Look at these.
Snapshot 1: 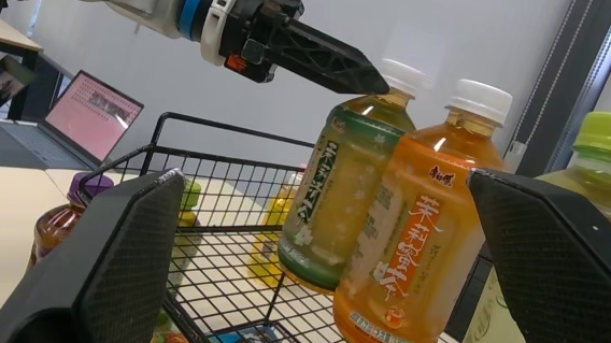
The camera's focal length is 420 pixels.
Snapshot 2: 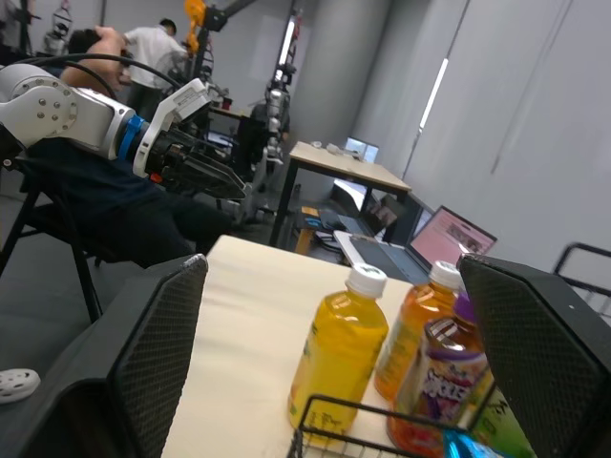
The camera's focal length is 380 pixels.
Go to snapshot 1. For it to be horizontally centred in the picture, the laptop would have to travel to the right.
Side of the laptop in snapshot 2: right.
